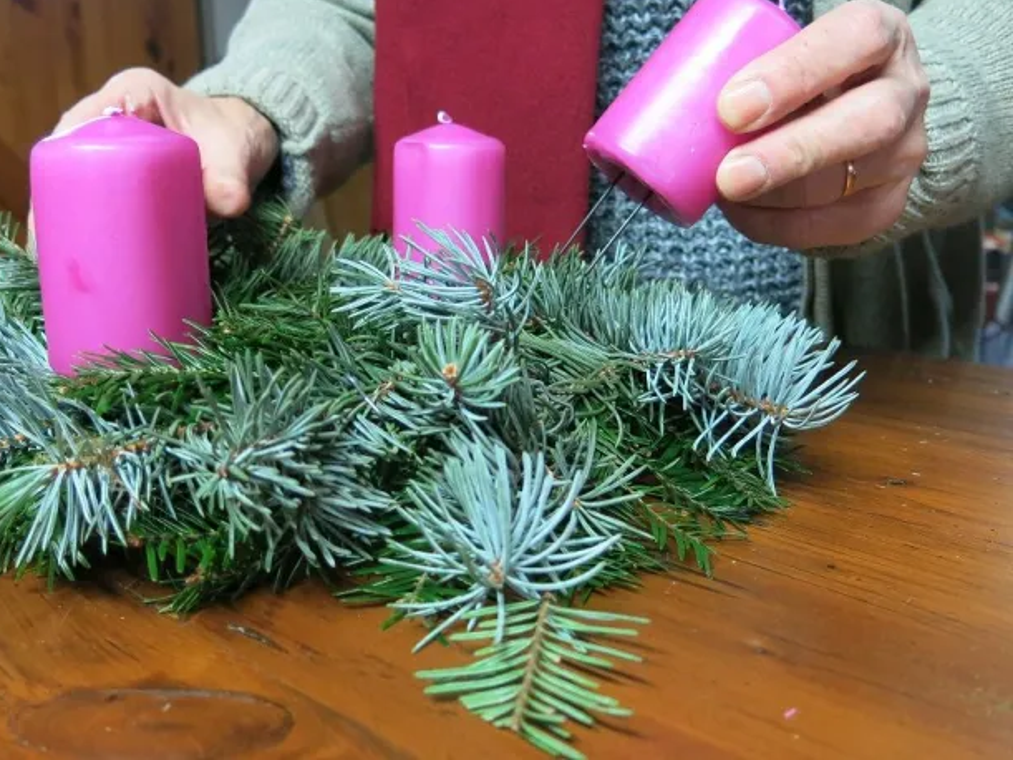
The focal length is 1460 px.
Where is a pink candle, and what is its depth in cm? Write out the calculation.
Position in the image: (118, 239)
Edge pixels: (118, 113), (118, 349)
Size in pixels = 349 - 113 = 236 px
Actual size ≈ 8.4 cm
Distance = focal length · actual size / size in pixels = 1460 · 8.4 / 236 = 52.0 cm
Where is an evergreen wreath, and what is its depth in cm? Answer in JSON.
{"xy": [375, 445], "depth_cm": 47.6}
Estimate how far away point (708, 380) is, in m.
0.531
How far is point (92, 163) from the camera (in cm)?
50.5
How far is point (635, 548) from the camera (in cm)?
48.8
